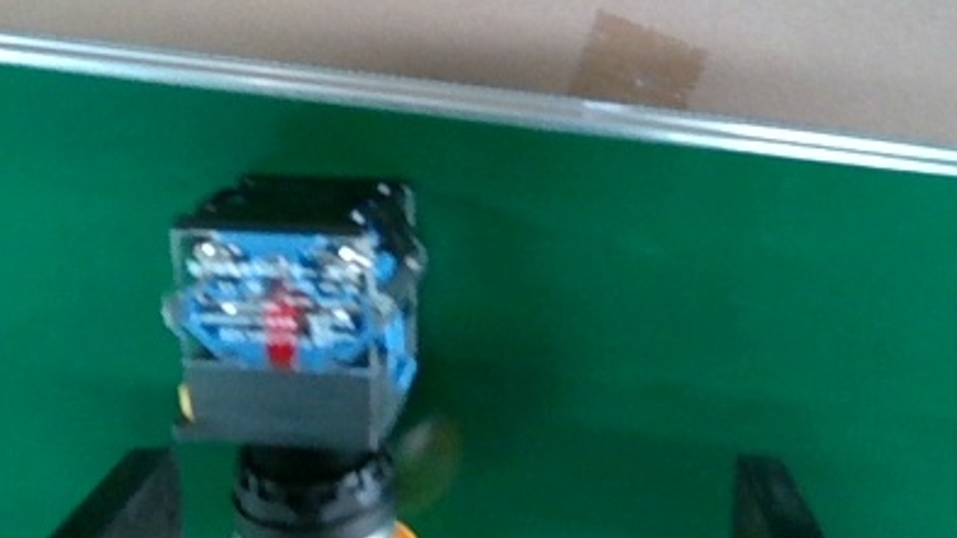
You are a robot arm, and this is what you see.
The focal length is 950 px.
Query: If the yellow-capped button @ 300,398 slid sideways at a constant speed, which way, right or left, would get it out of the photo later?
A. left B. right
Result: B
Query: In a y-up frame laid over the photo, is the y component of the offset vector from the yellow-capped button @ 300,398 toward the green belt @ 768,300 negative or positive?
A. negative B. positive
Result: B
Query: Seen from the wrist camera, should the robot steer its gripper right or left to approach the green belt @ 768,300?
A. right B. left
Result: A
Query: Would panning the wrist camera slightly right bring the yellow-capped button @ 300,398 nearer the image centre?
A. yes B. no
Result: B
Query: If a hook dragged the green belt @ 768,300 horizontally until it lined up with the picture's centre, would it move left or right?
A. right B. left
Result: B
